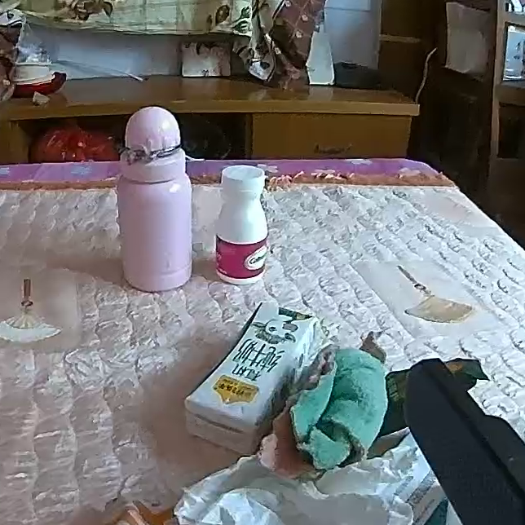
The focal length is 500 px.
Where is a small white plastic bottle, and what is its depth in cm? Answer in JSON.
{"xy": [240, 225], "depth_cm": 46.0}
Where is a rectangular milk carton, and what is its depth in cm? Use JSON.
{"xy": [249, 377], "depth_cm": 31.2}
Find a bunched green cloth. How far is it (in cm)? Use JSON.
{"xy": [338, 414], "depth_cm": 26.8}
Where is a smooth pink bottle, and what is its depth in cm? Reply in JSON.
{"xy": [153, 205], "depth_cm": 43.4}
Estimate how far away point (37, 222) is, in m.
0.612
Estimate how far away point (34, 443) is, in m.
0.305
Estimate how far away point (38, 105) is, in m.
1.423
